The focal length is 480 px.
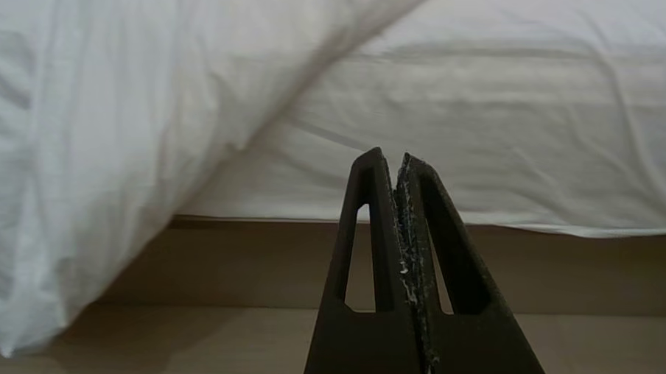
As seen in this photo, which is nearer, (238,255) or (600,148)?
(600,148)

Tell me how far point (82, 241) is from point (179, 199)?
9.7 cm

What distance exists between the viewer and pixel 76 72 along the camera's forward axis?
463 millimetres

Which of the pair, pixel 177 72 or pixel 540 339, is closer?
pixel 177 72

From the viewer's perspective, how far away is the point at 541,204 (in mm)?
540

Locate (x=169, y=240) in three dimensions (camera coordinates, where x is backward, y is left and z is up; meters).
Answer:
(-0.784, 0.264, -0.086)

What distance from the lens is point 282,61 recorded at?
17.78 inches

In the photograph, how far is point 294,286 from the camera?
828 mm

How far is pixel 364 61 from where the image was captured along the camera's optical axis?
0.475 meters

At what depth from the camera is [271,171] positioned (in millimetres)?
564

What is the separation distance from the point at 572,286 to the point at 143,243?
661 mm

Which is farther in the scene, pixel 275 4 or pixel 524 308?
pixel 524 308

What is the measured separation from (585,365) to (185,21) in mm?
764

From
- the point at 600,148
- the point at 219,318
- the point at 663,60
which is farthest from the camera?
the point at 219,318

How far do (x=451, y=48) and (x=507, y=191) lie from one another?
182mm

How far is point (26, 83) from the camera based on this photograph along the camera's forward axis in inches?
20.26

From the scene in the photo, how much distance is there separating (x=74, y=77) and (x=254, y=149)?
0.186m

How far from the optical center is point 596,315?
806 mm

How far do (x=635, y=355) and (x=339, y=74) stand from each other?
2.241 feet

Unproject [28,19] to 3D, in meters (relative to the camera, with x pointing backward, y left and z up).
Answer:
(-0.509, 0.315, 0.174)

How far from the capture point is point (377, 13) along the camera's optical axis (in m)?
0.453

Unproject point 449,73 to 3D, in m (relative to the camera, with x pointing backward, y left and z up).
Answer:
(-0.470, -0.117, 0.114)

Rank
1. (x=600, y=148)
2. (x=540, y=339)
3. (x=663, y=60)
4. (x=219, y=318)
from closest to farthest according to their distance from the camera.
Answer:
(x=663, y=60)
(x=600, y=148)
(x=540, y=339)
(x=219, y=318)
